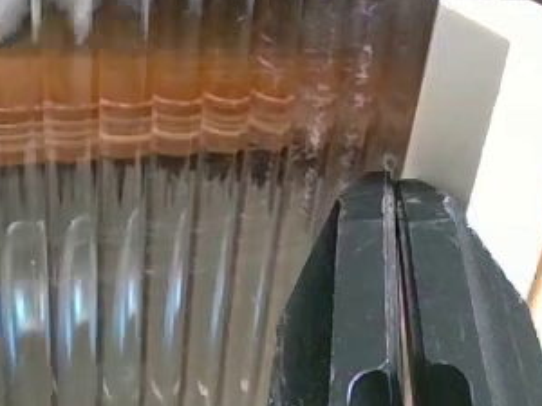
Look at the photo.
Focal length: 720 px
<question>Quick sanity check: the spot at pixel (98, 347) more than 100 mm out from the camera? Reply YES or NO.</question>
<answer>YES.</answer>
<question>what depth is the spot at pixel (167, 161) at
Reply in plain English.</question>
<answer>Approximately 139 mm.</answer>
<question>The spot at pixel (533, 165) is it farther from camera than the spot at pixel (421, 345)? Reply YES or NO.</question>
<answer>YES.</answer>
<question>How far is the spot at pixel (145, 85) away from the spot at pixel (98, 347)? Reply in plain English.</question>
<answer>Around 65 mm, point to point.</answer>
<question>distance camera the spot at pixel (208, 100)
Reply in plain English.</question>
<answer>About 132 mm from the camera.</answer>
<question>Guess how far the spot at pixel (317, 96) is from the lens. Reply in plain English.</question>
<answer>137 mm, roughly.</answer>
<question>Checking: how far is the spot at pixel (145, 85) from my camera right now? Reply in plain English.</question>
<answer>Roughly 129 mm.</answer>
